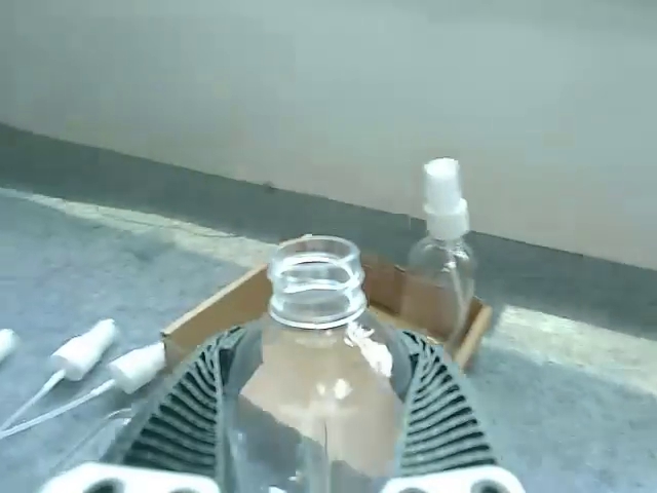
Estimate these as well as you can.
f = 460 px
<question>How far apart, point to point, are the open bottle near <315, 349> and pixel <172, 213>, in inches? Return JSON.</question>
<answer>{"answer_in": 16.1}</answer>
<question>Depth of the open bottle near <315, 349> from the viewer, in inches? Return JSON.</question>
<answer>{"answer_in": 4.0}</answer>
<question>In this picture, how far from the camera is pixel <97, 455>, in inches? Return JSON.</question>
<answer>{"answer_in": 9.8}</answer>
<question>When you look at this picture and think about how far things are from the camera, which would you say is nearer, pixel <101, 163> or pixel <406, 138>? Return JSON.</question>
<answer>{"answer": "pixel <406, 138>"}</answer>
